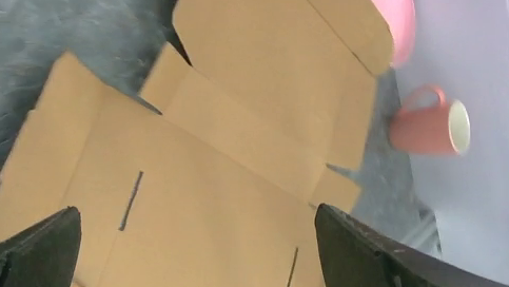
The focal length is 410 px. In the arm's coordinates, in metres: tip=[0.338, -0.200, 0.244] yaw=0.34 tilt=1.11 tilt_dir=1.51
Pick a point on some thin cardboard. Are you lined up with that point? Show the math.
Thin cardboard: pixel (199, 285)
Where the gripper would land if lowered straight down: (26, 209)
Gap right in the picture ≈ 0.184 m
Gap up in the picture ≈ -0.082 m
Picture right, in the arm's axes = (cos(yaw), sin(yaw)) = (cos(0.34), sin(0.34)) = (0.943, 0.333)
Picture up, in the arm's axes = (-sin(yaw), cos(yaw)) = (-0.333, 0.943)
Move = gap right * picture right + gap up * picture up = 0.184 * (0.943, 0.333) + (-0.082) * (-0.333, 0.943) = (0.201, -0.016) m
Goal = tip + move = (0.338, -0.200) + (0.201, -0.016) = (0.539, -0.216) m
Distance to move = sqrt(0.201^2 + (-0.016)^2) = 0.202 m
Lined up (within 0.02 m)? 0.202 >= 0.02, so no
